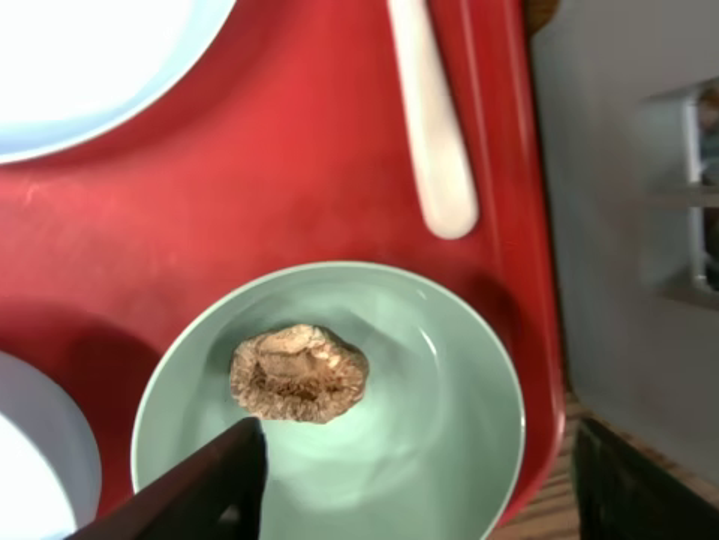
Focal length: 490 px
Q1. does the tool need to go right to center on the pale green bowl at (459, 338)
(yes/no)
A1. yes

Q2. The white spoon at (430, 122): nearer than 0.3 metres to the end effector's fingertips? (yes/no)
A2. yes

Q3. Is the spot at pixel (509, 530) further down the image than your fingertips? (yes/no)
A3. Yes.

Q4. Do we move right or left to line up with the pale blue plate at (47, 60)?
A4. Left!

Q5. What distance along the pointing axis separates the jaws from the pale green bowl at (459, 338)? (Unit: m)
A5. 0.075 metres or so.

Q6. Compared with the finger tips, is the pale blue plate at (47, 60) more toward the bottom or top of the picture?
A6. The pale blue plate at (47, 60) is closer to the top edge than the finger tips.

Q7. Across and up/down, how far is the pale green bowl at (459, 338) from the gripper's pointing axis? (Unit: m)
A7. It's 0.014 metres right and 0.026 metres down.

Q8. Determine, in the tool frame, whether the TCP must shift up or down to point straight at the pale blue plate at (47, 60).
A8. The gripper should go up.

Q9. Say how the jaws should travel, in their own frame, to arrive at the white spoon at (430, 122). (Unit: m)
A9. Move 0.003 metres right, 0.043 metres up and 0.112 metres forward.

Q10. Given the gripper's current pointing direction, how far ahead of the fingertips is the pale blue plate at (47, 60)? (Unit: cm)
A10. 9.7 centimetres along the approach axis.

